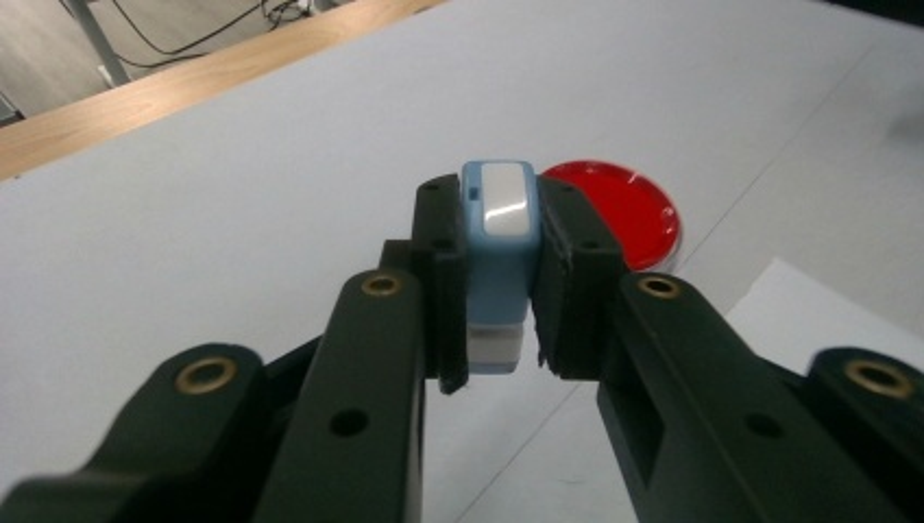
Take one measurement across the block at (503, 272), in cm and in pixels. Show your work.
True span: about 5.3 cm
Edge pixels: (499, 159), (507, 370)
Span in pixels = sqrt((507 - 499)^2 + (370 - 159)^2) = 211 px
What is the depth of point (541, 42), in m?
0.377
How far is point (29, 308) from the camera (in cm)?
20.5
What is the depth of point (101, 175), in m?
0.263
